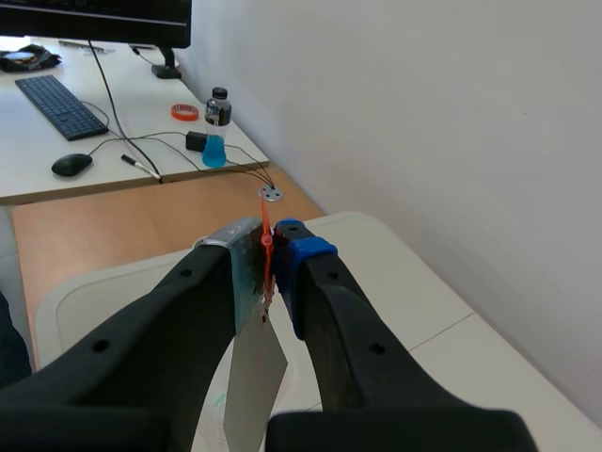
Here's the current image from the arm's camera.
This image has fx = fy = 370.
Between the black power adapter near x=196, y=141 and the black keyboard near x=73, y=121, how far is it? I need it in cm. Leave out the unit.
36.3
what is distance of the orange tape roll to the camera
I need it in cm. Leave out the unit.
129.0
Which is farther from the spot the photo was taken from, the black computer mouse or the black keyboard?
black keyboard
